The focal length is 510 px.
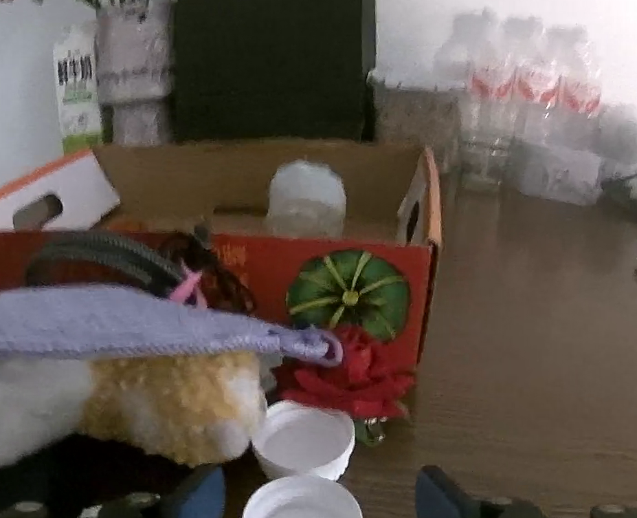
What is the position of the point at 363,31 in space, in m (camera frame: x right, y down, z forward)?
(0.052, -0.277, 0.573)

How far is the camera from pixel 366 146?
1.435 feet

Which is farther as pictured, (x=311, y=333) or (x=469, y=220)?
(x=469, y=220)

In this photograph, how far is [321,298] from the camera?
245 mm

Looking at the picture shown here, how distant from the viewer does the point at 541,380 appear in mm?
255

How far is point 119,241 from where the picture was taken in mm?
211

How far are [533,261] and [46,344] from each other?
0.374 m

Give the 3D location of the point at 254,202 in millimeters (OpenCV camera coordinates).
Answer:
(-60, -54, 479)

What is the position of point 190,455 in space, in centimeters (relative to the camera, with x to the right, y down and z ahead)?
(-4.7, 6.9, 17.1)

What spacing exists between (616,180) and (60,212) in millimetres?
664

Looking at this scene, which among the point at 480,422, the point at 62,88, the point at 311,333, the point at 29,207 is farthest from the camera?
the point at 62,88

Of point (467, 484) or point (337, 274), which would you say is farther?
point (337, 274)

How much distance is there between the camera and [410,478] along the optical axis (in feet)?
0.637

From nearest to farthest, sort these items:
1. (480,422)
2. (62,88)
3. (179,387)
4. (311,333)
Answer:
(179,387) < (311,333) < (480,422) < (62,88)

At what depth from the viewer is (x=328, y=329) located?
9.90 inches

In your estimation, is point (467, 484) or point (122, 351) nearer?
point (122, 351)

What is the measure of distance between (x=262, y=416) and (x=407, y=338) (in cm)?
9.3

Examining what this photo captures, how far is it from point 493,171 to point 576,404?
1.297ft

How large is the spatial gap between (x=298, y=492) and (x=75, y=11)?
89.0 centimetres

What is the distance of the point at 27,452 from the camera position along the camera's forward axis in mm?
148

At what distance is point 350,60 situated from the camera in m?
0.590

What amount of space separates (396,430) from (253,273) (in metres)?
0.100

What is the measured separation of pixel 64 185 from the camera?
431 millimetres
